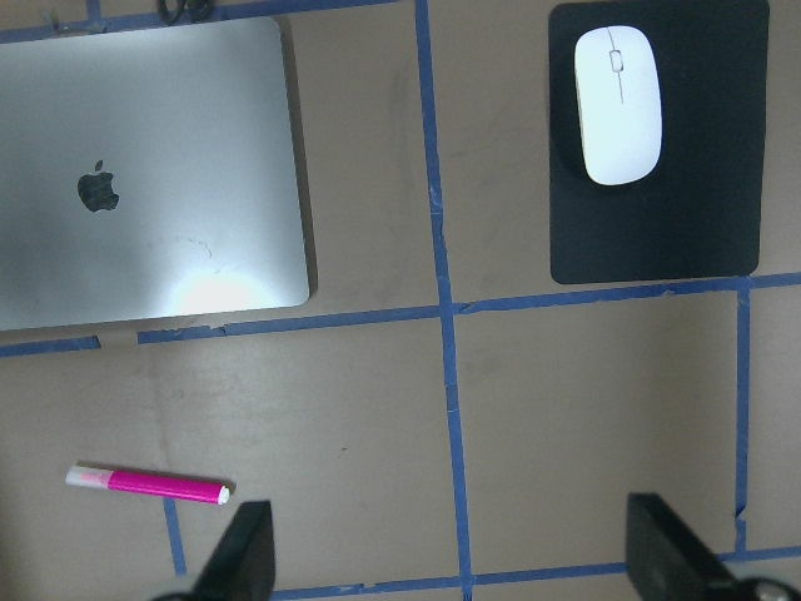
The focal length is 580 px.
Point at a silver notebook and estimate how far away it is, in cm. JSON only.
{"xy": [152, 205], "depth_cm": 44.8}
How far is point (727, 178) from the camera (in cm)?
45.0
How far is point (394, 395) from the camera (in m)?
0.481
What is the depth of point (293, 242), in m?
0.453
